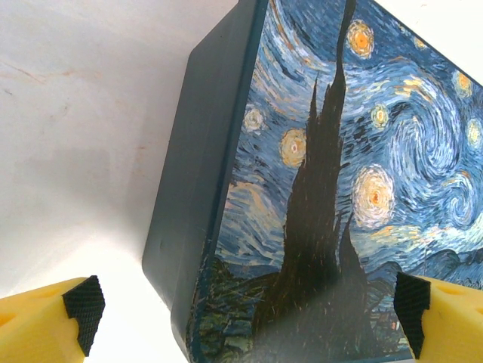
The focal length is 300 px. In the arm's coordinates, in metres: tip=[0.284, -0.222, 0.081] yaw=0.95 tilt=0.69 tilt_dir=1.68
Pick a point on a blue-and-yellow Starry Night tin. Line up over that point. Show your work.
Blue-and-yellow Starry Night tin: pixel (324, 189)
Going straight down, the gripper lands at: (246, 291)
Error right in the image ≈ 0.022 m
Error up in the image ≈ 0.032 m
Image right, in the arm's axes = (cos(yaw), sin(yaw)) = (cos(0.95), sin(0.95)) = (0.582, 0.813)
Image up, in the arm's axes = (-sin(yaw), cos(yaw)) = (-0.813, 0.582)
Move = error right · image right + error up · image up = 0.022 · (0.582, 0.813) + 0.032 · (-0.813, 0.582) = (-0.013, 0.037) m
New position = tip + move = (0.284, -0.222) + (-0.013, 0.037) = (0.271, -0.185) m
Length of the move = √((-0.013)² + 0.037²) = 0.039 m
Lined up before moving (within 0.02 m)? 0.039 ≥ 0.02, so no
